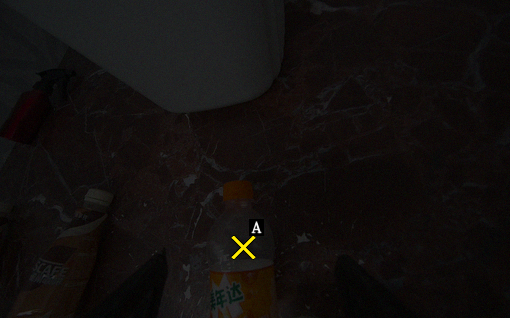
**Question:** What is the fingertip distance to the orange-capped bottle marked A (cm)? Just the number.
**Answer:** 5.0

